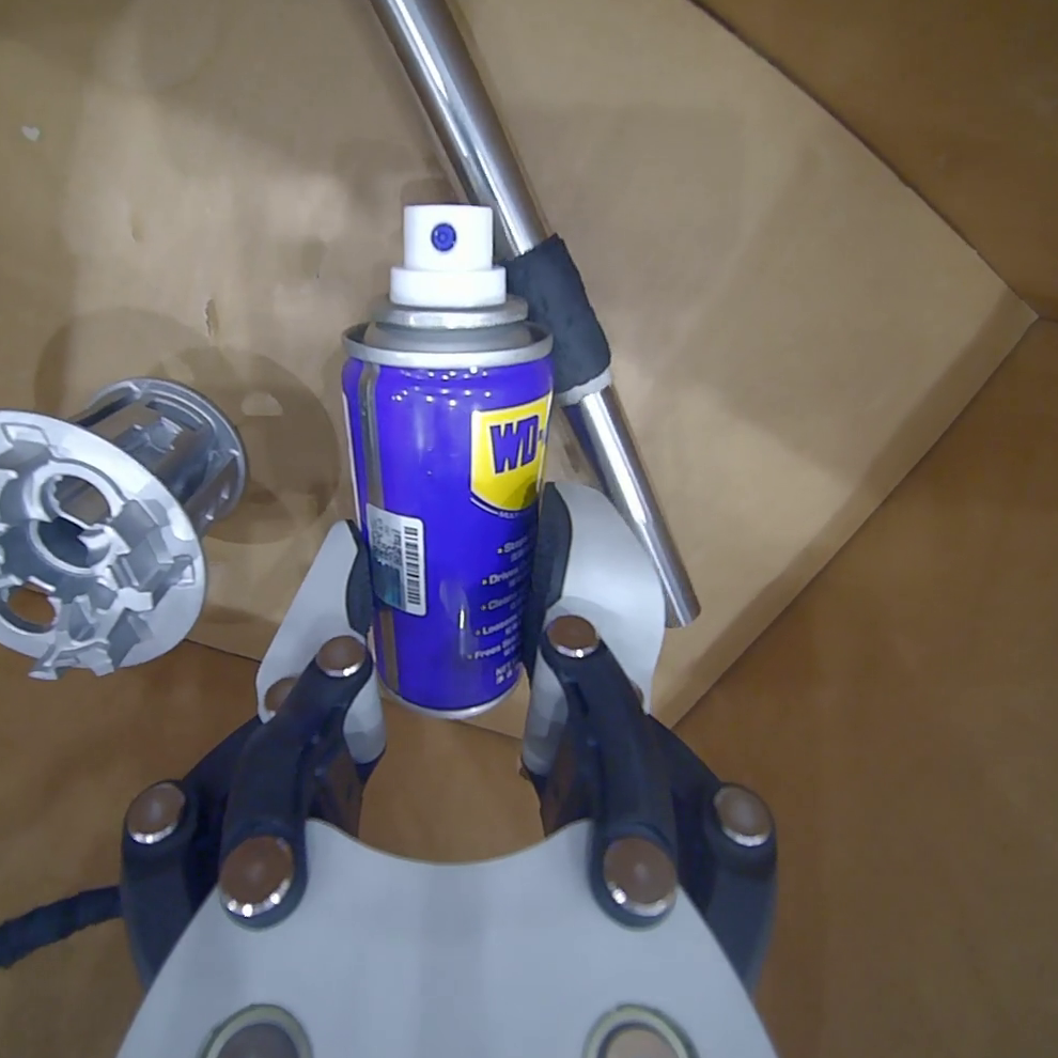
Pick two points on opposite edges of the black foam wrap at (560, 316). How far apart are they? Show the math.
Physical size ≈ 3.3 cm
Edges: (530, 250), (590, 380)
Size in pixels = √((590 - 530)² + (380 - 250)²) = 143 px
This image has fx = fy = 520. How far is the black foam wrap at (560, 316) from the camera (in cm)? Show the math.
Depth = focal length × physical size / size in pixels = 520 × 3.3 / 143 = 12.0 cm
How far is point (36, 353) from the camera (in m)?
0.13
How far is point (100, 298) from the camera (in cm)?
12.2
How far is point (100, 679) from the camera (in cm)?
15.0
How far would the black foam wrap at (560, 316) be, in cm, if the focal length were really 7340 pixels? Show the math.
Depth = focal length × physical size / size in pixels = 7340 × 3.3 / 143 = 169.4 cm
